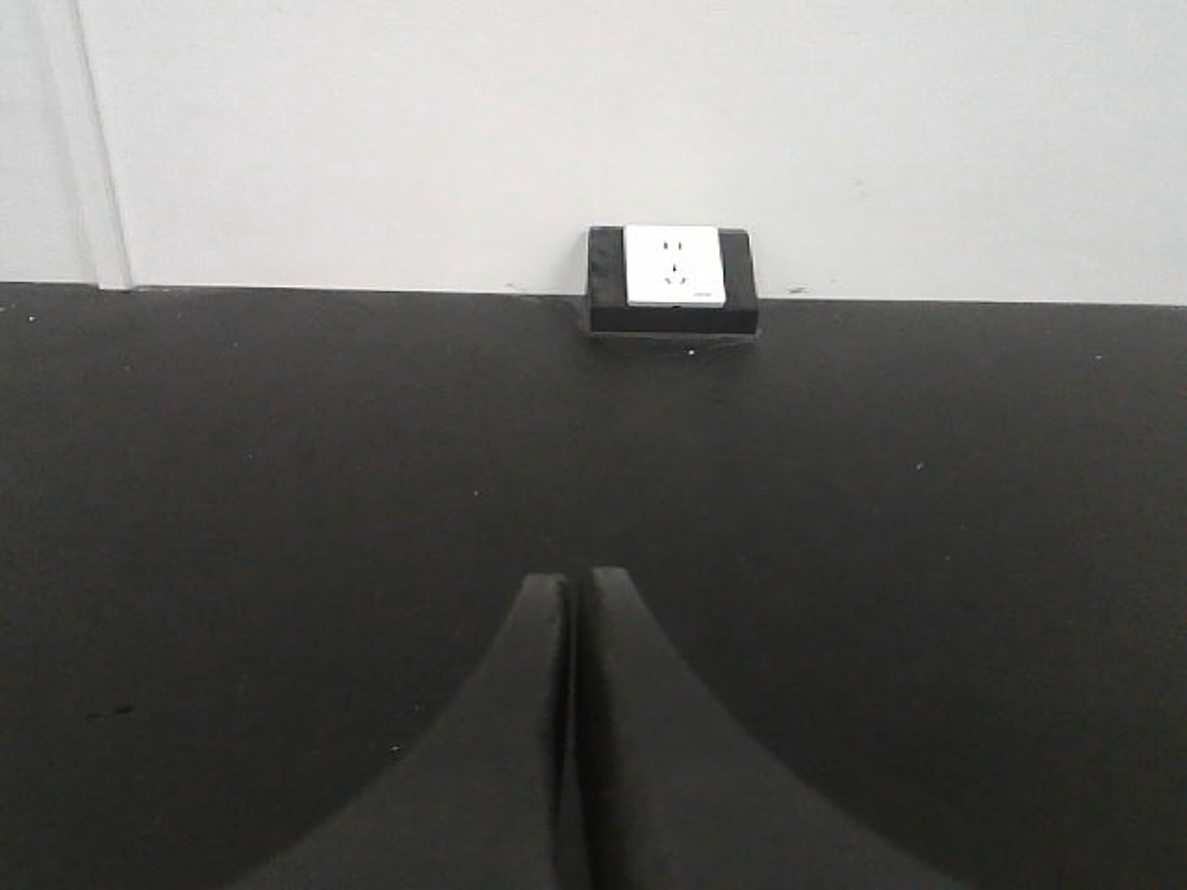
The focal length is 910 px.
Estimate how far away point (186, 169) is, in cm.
80.5
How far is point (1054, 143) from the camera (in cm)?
81.6
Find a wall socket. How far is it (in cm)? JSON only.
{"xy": [674, 260], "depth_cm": 80.3}
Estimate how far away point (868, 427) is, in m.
0.66
